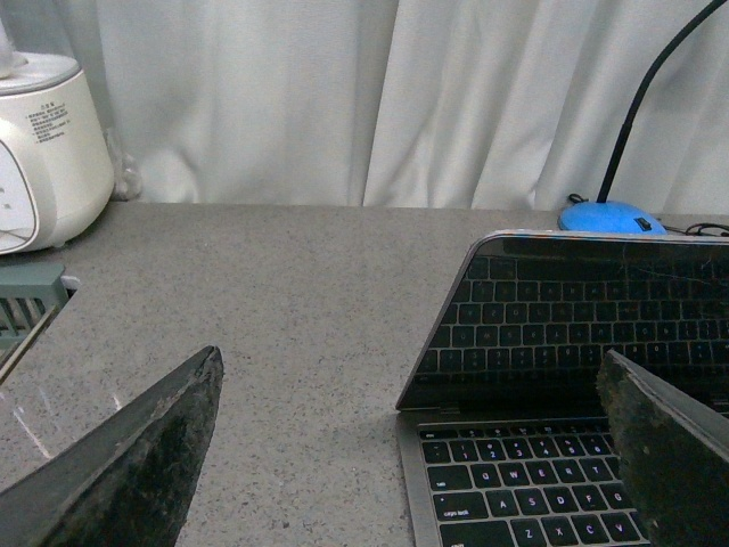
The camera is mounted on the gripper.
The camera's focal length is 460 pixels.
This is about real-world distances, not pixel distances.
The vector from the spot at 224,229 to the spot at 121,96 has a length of 20.4cm.
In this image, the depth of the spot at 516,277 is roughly 20.7cm.
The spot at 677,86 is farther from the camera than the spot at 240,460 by 28.3cm.
